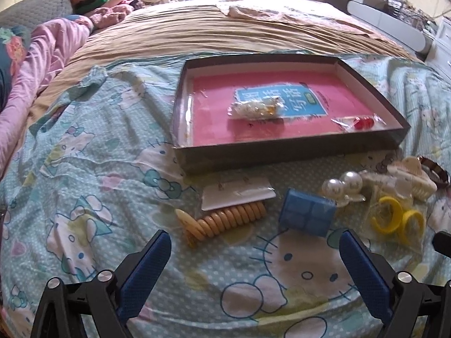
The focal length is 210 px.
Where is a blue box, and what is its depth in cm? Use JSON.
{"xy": [305, 212], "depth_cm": 16.0}
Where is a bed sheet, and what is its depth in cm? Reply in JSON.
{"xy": [84, 177], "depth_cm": 20.1}
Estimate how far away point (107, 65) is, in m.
0.41
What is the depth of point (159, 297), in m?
0.13
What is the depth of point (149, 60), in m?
0.40
